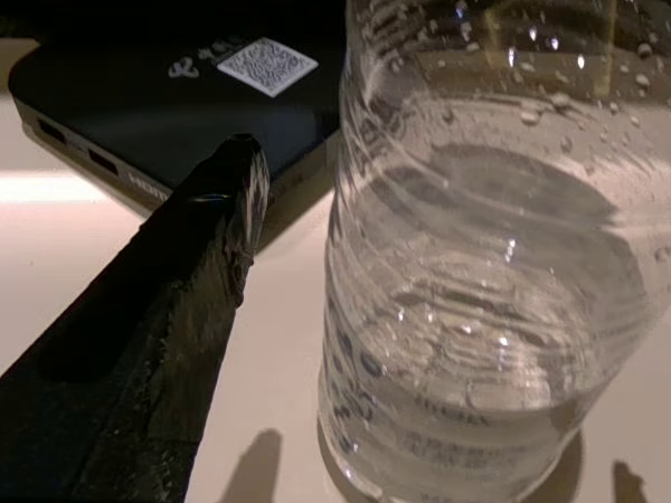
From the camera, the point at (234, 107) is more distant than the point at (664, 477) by 2 inches.
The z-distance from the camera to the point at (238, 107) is 10 inches.
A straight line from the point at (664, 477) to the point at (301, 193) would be 6 inches long.
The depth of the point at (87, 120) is 10 inches.
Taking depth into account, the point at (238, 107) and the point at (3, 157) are 3 inches apart.
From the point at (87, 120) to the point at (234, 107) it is 2 inches.
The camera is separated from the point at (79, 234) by 10 inches.
